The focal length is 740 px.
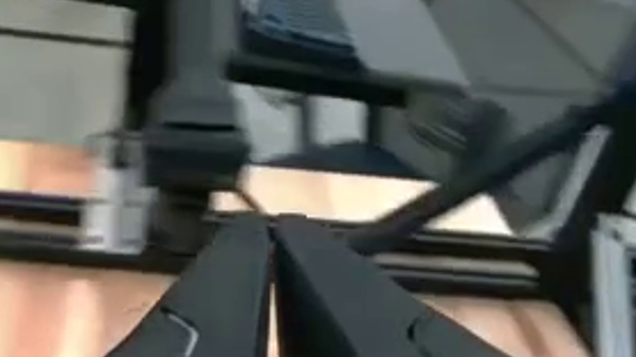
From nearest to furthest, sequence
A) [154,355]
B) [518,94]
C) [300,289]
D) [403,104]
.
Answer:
[154,355] < [300,289] < [403,104] < [518,94]

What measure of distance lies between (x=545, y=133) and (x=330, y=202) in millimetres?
234

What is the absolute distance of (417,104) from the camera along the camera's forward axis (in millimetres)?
962

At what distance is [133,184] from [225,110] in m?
0.157

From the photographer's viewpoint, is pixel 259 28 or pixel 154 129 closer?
pixel 154 129

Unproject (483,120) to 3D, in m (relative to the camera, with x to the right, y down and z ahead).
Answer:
(0.324, -0.120, 1.544)

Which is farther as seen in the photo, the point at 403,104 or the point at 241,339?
the point at 403,104

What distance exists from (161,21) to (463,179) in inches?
16.33

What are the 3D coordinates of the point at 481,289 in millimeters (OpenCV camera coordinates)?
(145, 99, 718)

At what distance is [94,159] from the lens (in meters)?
0.743

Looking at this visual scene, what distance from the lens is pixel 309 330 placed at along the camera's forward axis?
8.3cm

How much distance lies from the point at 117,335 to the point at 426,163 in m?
1.109

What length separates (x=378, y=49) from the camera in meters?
0.951

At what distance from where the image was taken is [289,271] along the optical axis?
0.295 ft

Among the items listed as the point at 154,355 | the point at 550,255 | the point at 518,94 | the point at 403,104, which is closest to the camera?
the point at 154,355

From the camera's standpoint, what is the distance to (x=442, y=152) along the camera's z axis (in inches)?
63.66

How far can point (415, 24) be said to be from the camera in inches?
42.07

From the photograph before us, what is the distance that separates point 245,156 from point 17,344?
8.84 inches

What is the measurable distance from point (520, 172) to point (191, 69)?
11.25 inches

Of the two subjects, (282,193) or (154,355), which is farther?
(282,193)

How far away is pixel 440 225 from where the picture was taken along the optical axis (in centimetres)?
78.1

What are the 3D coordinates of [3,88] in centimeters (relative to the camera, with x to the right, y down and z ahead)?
(-104.2, -29.6, 232.0)

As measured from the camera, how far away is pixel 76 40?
2713 mm
